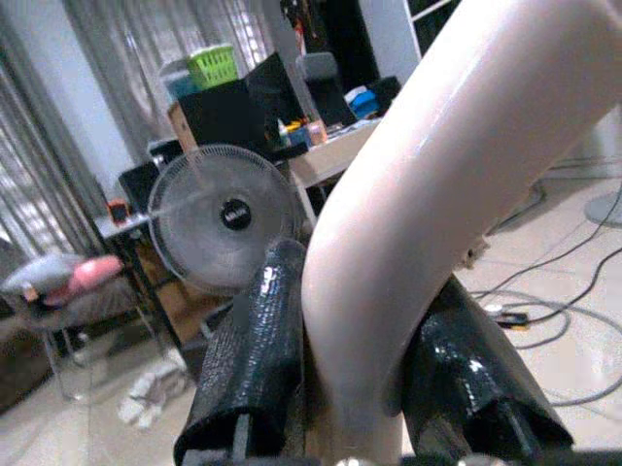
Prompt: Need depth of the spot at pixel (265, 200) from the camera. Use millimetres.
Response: 1121 mm

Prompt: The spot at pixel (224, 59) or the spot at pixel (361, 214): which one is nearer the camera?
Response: the spot at pixel (361, 214)

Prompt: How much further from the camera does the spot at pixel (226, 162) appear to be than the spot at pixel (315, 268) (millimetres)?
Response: 1033 mm

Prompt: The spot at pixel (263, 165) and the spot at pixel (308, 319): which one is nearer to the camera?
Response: the spot at pixel (308, 319)

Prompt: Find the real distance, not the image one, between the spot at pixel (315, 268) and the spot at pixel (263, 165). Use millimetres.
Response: 1106 mm

